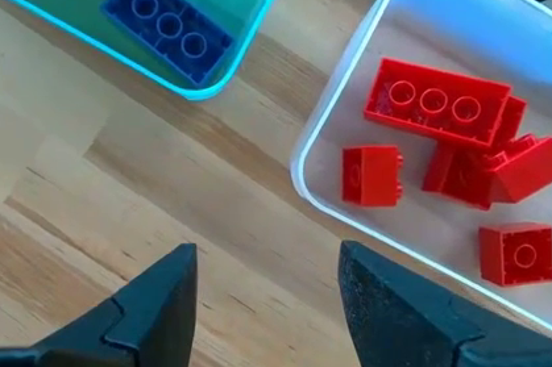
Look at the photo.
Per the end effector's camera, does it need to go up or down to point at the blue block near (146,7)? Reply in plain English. Needs to go up.
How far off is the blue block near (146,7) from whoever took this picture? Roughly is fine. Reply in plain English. The depth is 224 millimeters.
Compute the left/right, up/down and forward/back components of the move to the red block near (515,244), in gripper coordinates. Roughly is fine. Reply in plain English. It's 153 millimeters right, 62 millimeters down and 123 millimeters forward.
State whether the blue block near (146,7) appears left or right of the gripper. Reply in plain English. Left, as far as I can tell.
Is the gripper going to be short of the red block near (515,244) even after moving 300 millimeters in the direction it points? No
